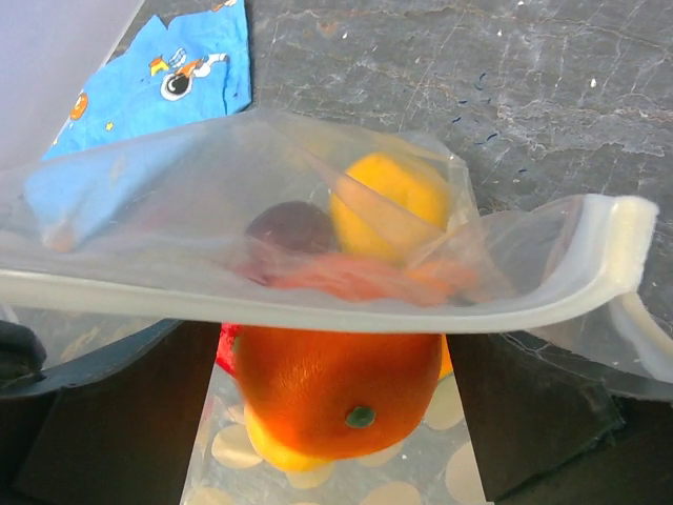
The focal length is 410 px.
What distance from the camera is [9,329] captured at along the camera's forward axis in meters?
0.083

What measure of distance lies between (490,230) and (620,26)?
0.149 metres

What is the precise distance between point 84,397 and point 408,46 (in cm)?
31.8

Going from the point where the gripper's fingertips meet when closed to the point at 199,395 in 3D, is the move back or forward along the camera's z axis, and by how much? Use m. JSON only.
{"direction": "back", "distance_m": 0.024}

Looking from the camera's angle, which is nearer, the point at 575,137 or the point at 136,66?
the point at 575,137

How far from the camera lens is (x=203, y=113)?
370 millimetres

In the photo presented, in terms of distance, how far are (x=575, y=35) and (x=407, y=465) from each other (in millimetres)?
294

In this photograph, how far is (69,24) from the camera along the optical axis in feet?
1.618

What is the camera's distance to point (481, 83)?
281 mm

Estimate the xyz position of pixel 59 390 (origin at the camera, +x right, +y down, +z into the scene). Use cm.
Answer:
(-4.4, 2.2, 6.4)

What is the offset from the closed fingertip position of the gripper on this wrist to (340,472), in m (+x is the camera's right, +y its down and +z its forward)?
(0.004, 0.130, 0.123)

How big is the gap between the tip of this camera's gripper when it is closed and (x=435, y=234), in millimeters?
115

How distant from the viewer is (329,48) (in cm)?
34.2

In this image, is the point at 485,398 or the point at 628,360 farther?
the point at 628,360

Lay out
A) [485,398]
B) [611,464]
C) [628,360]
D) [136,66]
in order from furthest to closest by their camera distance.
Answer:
[136,66] > [628,360] > [485,398] > [611,464]

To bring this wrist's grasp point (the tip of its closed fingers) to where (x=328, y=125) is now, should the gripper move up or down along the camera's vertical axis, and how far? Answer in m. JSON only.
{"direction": "up", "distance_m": 0.119}

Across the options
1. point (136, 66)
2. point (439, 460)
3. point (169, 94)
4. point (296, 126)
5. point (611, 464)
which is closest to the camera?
point (611, 464)

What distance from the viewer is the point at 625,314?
8.65 inches

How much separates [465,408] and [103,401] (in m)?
0.101

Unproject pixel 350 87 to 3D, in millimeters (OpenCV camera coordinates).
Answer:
(11, -132, 326)

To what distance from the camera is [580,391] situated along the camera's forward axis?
68 mm

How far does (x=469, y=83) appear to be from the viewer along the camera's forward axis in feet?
0.934

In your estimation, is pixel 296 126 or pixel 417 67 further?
pixel 296 126

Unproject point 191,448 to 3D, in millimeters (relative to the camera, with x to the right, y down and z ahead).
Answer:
(-43, 57, 120)

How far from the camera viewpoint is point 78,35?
0.503m

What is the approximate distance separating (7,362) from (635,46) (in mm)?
329

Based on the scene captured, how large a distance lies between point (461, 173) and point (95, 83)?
0.439 metres
